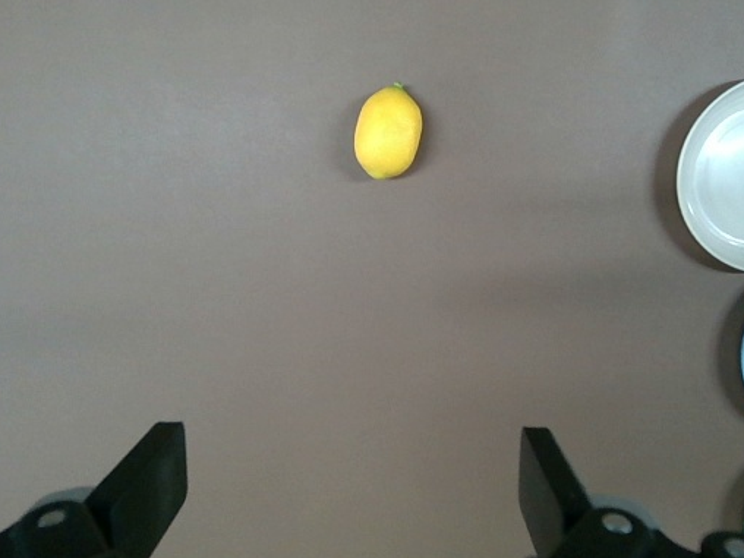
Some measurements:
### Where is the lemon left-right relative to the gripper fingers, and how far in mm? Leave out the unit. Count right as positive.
+7

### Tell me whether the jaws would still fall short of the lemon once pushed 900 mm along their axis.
no

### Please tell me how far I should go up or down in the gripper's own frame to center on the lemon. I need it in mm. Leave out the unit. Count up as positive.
+123

